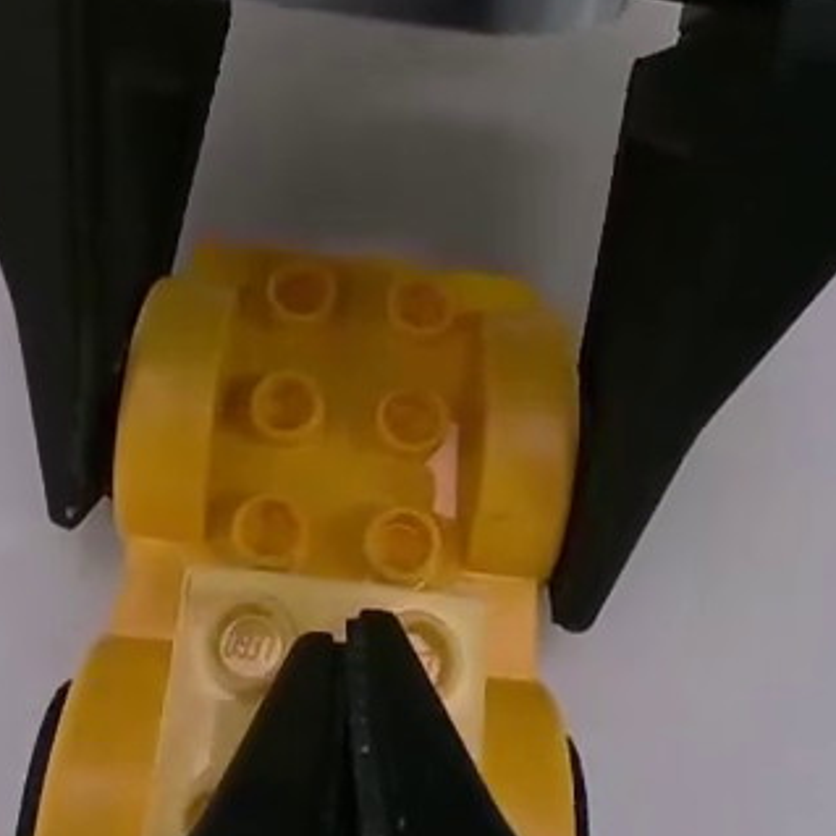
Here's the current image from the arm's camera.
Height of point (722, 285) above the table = 5.8 centimetres
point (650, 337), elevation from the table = 5.0 centimetres
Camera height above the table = 14.6 centimetres
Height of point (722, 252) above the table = 6.1 centimetres
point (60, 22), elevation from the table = 6.8 centimetres
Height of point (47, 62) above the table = 6.5 centimetres
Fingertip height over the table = 4.5 centimetres
